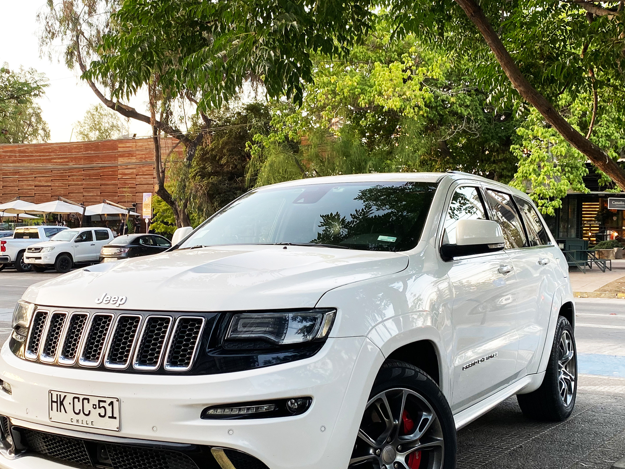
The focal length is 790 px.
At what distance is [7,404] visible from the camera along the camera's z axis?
3.61 m

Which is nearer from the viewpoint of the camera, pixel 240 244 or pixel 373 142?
pixel 240 244

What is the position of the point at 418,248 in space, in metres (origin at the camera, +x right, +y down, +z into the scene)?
(0.54, 0.07, 4.06)

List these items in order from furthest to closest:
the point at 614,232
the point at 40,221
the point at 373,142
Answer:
1. the point at 40,221
2. the point at 614,232
3. the point at 373,142

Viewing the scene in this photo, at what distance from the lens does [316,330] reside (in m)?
3.17

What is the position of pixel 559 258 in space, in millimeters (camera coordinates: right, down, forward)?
(1961, 196, 6310)

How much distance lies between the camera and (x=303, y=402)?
10.1ft

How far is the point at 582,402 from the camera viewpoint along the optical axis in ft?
22.6

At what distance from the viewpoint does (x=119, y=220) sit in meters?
45.1

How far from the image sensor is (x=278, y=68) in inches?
179

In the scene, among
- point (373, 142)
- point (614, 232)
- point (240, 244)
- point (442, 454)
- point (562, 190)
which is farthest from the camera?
point (614, 232)

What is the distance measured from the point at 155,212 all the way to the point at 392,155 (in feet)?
55.8

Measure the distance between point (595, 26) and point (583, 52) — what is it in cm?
20

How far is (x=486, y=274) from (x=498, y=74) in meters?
2.45

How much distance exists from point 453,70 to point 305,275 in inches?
911

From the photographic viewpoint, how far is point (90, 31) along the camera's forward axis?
97.7ft

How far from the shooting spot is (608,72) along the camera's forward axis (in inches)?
252

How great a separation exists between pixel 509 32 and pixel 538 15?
11.9 inches

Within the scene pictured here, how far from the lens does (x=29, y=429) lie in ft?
11.5

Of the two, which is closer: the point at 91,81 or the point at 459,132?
the point at 91,81

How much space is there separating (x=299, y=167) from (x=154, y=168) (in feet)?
50.9

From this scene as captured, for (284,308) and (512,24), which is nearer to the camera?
(284,308)

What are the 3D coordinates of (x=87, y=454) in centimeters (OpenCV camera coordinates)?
(-97, 95, 334)
